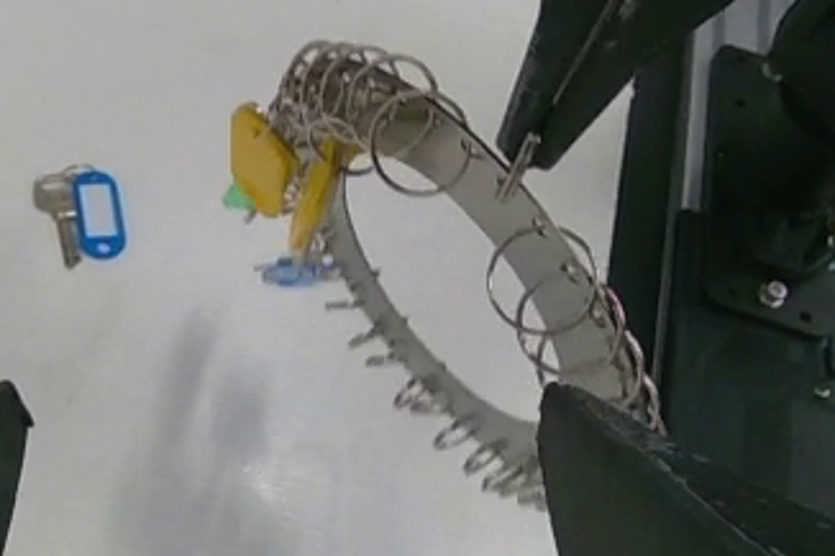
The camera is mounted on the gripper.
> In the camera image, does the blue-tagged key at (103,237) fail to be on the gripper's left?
No.
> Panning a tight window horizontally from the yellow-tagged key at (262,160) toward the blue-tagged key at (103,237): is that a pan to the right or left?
Left.
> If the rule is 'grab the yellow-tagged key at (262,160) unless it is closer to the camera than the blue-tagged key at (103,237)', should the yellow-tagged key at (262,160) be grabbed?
No.
